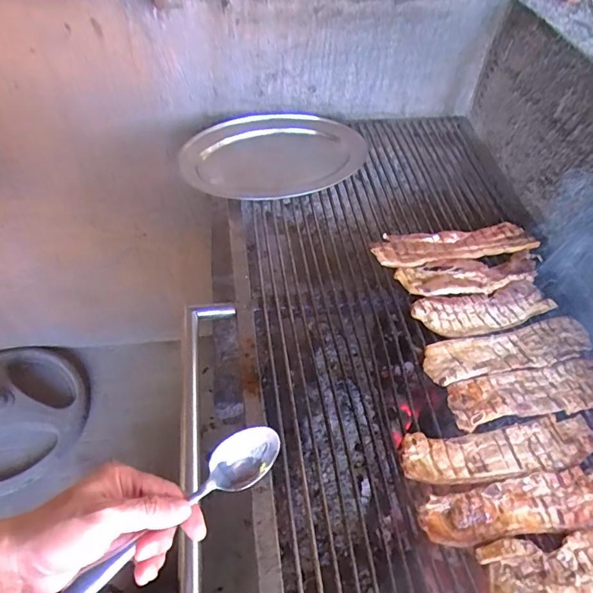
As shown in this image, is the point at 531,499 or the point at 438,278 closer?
the point at 531,499

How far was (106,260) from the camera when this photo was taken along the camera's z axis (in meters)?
1.35

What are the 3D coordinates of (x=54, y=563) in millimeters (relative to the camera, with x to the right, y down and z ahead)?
(-169, 187, 318)

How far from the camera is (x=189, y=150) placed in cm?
89.2

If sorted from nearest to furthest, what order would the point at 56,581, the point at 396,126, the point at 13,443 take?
the point at 56,581 < the point at 396,126 < the point at 13,443

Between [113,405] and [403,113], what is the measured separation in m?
1.28

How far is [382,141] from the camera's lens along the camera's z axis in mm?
1048

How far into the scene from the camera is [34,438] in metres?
1.37

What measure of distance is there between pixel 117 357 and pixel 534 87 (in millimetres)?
1440

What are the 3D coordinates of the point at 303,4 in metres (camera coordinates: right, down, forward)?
(0.014, -0.556, 0.863)

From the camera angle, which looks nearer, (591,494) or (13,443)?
(591,494)

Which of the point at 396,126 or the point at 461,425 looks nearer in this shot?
the point at 461,425

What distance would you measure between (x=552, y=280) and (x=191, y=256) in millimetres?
965

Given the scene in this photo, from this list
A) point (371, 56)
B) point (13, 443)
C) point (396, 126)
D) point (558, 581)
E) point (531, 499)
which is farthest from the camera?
point (13, 443)

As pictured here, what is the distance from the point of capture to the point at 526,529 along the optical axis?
0.52m

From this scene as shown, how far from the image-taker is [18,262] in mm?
1267

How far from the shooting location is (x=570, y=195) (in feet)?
2.59

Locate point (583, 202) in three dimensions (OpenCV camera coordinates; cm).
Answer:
(48.2, -15.8, 76.3)

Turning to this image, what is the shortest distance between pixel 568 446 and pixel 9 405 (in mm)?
1442

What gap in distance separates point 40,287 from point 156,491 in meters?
1.18

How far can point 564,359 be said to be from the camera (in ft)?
2.22

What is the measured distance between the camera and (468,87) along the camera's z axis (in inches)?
40.91

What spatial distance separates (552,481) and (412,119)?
32.81 inches
